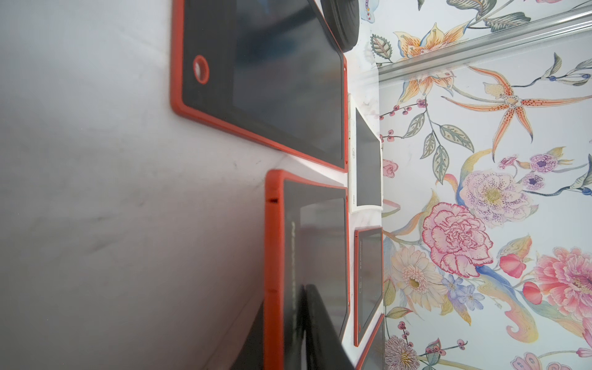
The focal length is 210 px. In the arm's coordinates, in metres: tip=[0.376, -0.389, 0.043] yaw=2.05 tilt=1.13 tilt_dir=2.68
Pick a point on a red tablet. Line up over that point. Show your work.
Red tablet: at (368, 255)
Going straight down, the gripper lands at: (247, 285)
Gap right in the image ≈ 0.288 m
Gap up in the image ≈ -0.044 m, ignoring height (the point only appears above the landing spot because of the viewpoint)
Image right, in the arm's axes = (cos(yaw), sin(yaw)) = (cos(2.05), sin(2.05)) = (-0.461, 0.887)
Image up, in the arm's axes = (-sin(yaw), cos(yaw)) = (-0.887, -0.461)
Move = gap right * image right + gap up * image up = 0.288 * (-0.461, 0.887) + (-0.044) * (-0.887, -0.461) = (-0.094, 0.276) m
New position = tip + move = (0.376, -0.389) + (-0.094, 0.276) = (0.282, -0.113) m
Distance to move = sqrt((-0.094)^2 + 0.276^2) = 0.292 m
Lined up before moving (within 0.02 m)? 0.292 >= 0.02, so no
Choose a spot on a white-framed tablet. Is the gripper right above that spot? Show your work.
White-framed tablet: at (364, 178)
Going straight down, the gripper lands at: (247, 285)
Gap right in the image ≈ 0.272 m
Gap up in the image ≈ 0.076 m
Image right, in the arm's axes = (cos(yaw), sin(yaw)) = (cos(2.05), sin(2.05)) = (-0.461, 0.887)
Image up, in the arm's axes = (-sin(yaw), cos(yaw)) = (-0.887, -0.461)
Move = gap right * image right + gap up * image up = 0.272 * (-0.461, 0.887) + 0.076 * (-0.887, -0.461) = (-0.193, 0.206) m
New position = tip + move = (0.376, -0.389) + (-0.193, 0.206) = (0.183, -0.183) m
Distance to move = sqrt((-0.193)^2 + 0.206^2) = 0.282 m
Lined up (within 0.02 m)? 0.282 >= 0.02, so no
